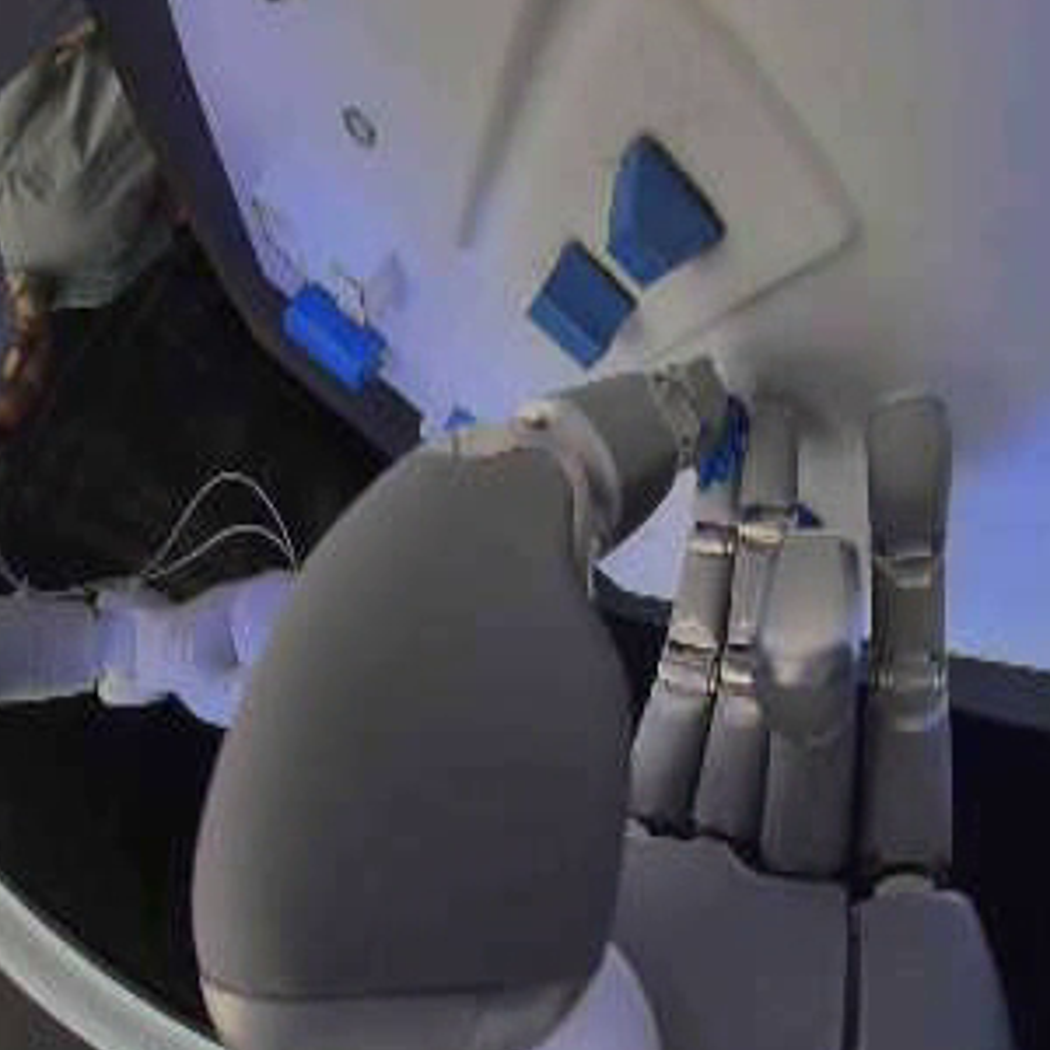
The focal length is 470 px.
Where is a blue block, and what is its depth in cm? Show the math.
Pixel: (659, 222)
Edges: (616, 175), (689, 260)
Apparent span = sqrt((689 - 616)^2 + (260 - 175)^2) = 112 px
True span ≈ 1.9 cm
Depth = focal length * true span / apparent span = 470 * 1.9 / 112 = 8.0 cm
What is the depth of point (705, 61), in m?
0.062
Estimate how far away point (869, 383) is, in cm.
10.3
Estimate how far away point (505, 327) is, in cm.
17.6
